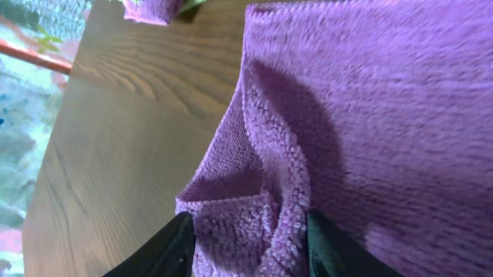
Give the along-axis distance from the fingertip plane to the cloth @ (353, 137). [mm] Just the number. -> 22
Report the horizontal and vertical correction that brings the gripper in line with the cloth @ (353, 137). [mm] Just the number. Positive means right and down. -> +45, -29
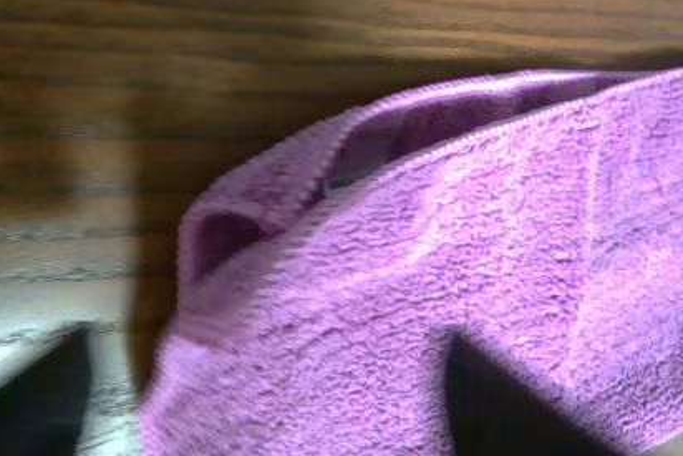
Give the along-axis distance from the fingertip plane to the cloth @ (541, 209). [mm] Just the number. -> 74
